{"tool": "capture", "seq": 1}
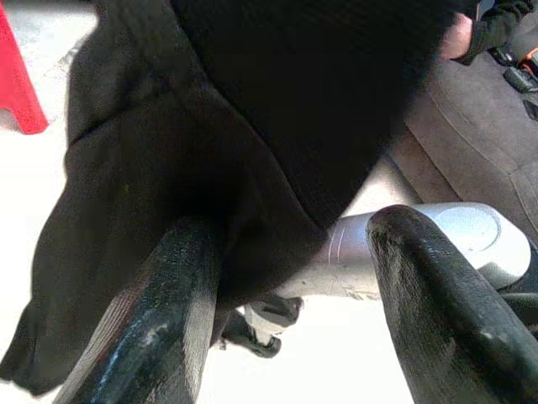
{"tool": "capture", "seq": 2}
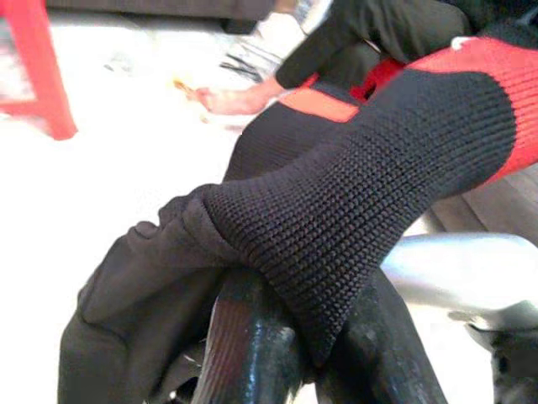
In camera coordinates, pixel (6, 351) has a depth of 63 cm.
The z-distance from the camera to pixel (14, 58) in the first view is 69 cm.
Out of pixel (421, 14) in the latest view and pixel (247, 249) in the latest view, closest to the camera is pixel (247, 249) in the latest view.
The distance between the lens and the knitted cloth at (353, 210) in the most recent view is 6 cm.
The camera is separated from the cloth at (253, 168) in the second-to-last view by 8 cm.
